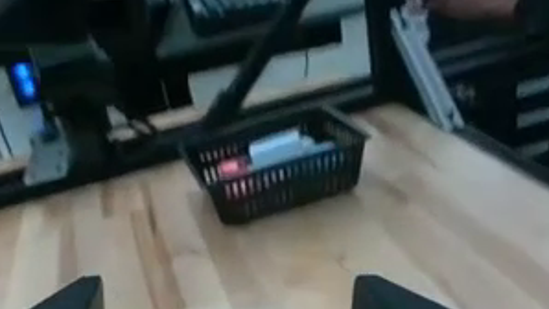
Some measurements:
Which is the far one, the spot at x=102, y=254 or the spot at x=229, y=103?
Probably the spot at x=229, y=103.

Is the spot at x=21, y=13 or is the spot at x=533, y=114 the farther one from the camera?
The spot at x=533, y=114 is farther.

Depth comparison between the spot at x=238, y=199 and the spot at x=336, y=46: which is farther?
The spot at x=336, y=46 is the more distant one.

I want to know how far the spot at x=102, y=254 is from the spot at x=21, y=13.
~26.5 centimeters

